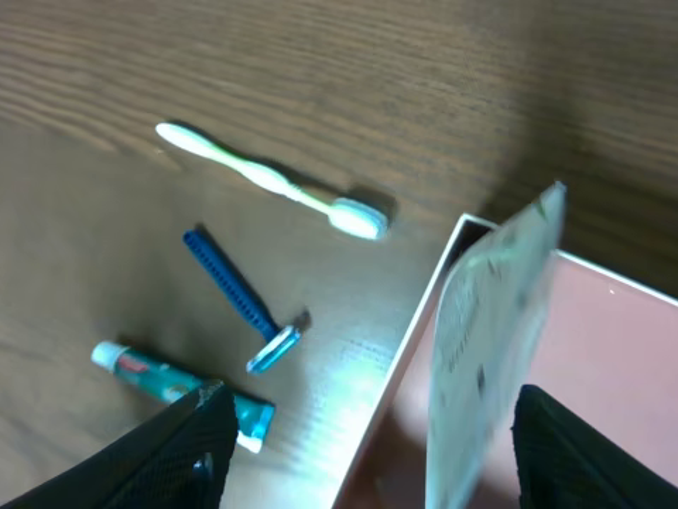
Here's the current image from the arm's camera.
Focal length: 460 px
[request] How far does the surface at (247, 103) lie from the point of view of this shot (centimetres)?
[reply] 33.1
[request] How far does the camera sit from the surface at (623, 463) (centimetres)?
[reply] 6.0
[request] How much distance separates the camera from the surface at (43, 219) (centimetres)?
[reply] 39.5
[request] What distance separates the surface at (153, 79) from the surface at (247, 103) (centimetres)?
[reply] 8.4
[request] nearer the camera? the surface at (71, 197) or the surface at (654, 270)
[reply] surface at (654, 270)
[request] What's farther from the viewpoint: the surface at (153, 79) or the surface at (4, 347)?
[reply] surface at (4, 347)
